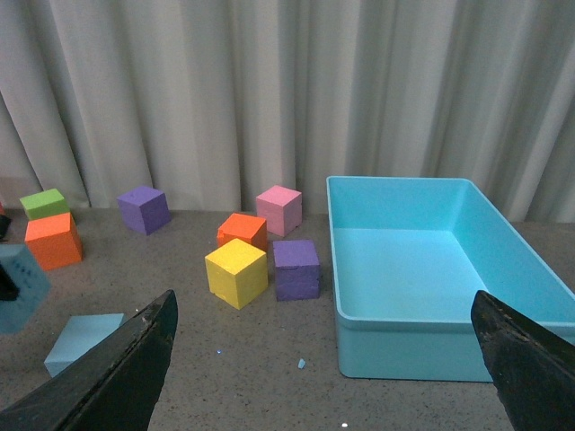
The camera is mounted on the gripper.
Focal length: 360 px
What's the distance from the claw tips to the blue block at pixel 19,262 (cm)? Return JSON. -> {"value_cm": 33.1}
